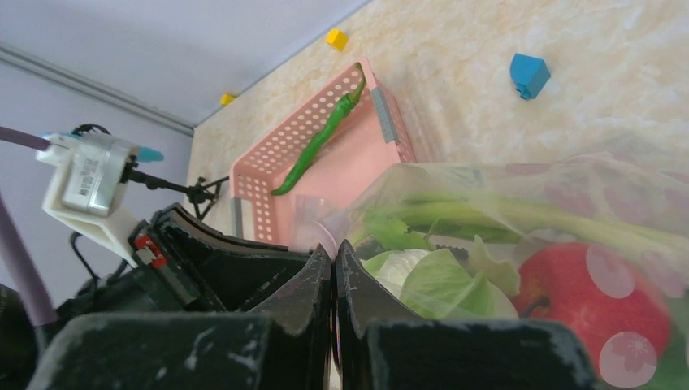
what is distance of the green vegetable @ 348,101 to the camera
approx. 47.2 cm
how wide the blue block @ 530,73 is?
approx. 3.7 cm
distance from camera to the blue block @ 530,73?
approx. 34.8 cm
